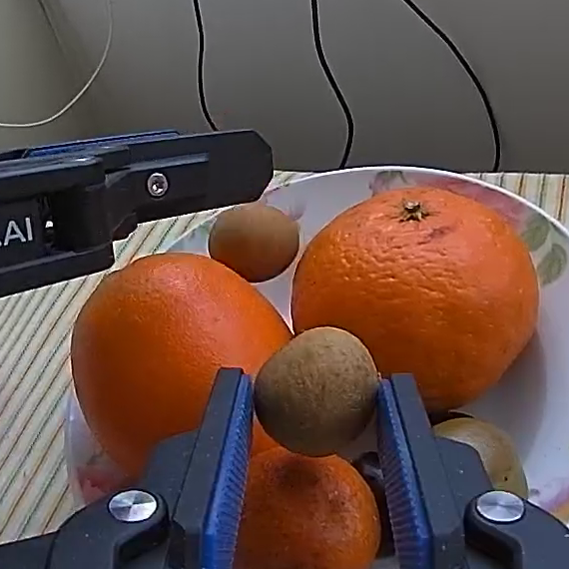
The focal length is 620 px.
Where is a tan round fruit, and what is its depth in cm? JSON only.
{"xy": [317, 385], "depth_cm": 11.1}
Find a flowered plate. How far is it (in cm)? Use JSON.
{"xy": [562, 398], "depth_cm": 15.9}
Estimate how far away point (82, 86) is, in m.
0.59
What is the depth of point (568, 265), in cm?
18.4
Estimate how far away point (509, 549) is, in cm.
6.8
